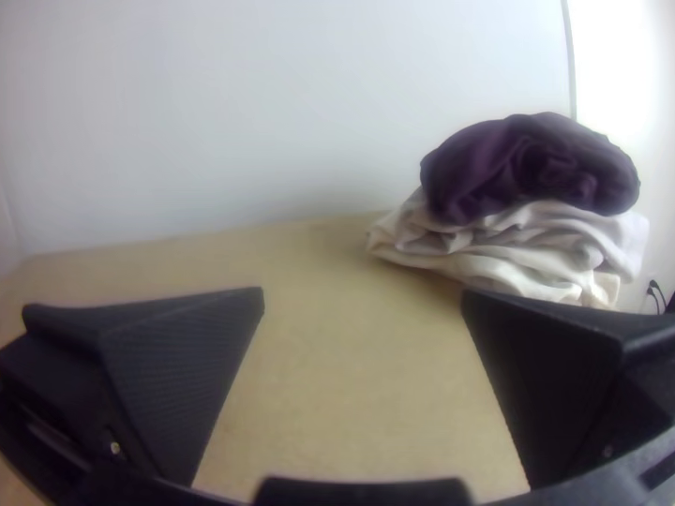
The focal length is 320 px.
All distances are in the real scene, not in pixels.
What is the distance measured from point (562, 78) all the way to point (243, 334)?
806 millimetres

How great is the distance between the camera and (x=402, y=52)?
1.738 feet

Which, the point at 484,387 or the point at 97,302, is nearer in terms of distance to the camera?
the point at 484,387

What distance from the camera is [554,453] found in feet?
0.172

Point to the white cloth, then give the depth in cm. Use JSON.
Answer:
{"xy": [515, 262], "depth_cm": 25.7}

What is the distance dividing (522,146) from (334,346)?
0.805ft

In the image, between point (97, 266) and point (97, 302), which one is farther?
point (97, 266)

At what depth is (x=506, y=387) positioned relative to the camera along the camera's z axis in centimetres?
7.6

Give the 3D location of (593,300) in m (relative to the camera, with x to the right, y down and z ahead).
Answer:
(0.218, 0.049, 0.211)

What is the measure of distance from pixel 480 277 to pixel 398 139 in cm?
41.5

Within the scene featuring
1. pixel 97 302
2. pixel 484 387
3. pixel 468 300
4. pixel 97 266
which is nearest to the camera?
pixel 468 300

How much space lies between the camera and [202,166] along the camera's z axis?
2.109ft

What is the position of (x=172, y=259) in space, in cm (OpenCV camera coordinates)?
(-27.9, 1.7, 49.7)

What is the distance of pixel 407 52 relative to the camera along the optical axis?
0.529 metres

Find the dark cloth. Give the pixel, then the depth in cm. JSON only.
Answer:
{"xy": [523, 170], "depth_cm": 24.1}

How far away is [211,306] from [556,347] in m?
0.082

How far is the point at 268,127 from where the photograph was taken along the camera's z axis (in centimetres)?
60.6

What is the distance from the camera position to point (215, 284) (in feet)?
1.334

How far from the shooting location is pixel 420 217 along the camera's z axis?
0.309 metres
